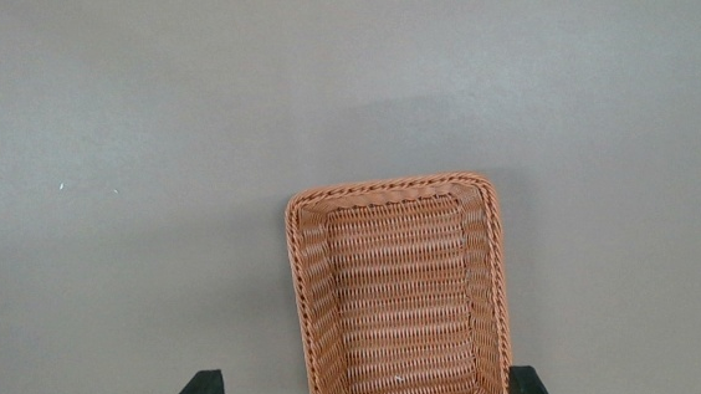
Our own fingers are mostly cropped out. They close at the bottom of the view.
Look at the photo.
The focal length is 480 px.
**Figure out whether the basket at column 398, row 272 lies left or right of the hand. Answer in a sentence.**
Compared with the jaws, the basket at column 398, row 272 is off to the right.

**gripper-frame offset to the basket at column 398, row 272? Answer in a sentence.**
In the end effector's own frame, reaching the basket at column 398, row 272 takes a move of 0.5 in to the right, 3.3 in down and 17.3 in forward.

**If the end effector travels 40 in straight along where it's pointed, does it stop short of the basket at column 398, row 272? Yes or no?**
No

